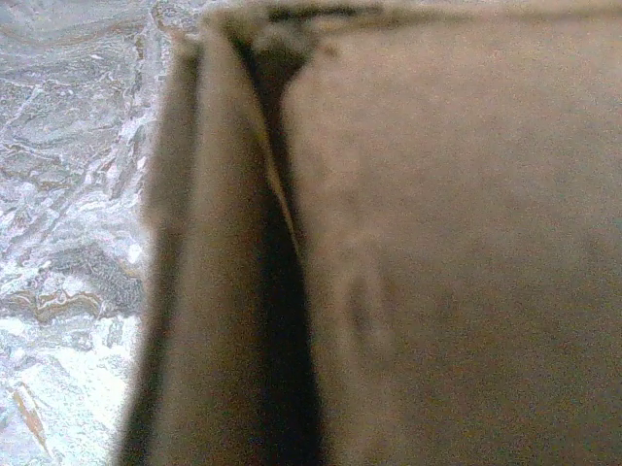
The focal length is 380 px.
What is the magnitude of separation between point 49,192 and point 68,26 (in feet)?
0.518

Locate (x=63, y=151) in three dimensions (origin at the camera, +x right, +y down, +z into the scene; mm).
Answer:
(-214, -70, 321)

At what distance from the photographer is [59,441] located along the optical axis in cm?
27.6

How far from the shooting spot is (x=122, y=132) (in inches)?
12.61

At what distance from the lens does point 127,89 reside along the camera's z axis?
1.075ft

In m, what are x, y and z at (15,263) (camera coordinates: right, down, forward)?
(-0.243, 0.024, 0.305)

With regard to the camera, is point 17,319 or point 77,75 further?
point 77,75

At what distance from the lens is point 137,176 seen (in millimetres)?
312

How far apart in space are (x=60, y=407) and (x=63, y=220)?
14.4 centimetres

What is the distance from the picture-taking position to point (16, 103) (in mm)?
333

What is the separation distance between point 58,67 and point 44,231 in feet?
0.492

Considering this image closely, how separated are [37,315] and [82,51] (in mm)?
231

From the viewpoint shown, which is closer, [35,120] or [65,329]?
[65,329]

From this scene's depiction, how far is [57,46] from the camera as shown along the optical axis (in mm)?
341

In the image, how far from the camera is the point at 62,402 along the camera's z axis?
0.281 metres

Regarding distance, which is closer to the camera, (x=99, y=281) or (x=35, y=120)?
(x=99, y=281)

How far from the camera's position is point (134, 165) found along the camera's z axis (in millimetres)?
314

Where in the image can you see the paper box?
(437, 243)
